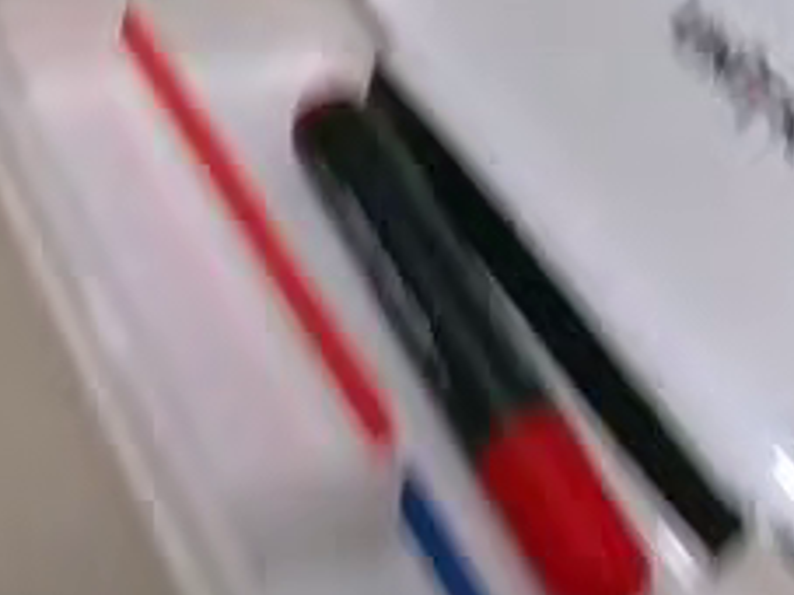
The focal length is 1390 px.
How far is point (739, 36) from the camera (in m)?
0.26
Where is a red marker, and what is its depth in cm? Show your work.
Location: (519, 442)
Edge pixels: (426, 383), (511, 334)
Span in pixels = sqrt((511 - 426)^2 + (383 - 334)^2) = 98 px
Real span: about 1.8 cm
Depth = focal length * real span / span in pixels = 1390 * 1.8 / 98 = 25.5 cm
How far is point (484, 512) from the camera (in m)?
0.25
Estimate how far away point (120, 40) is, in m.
0.31
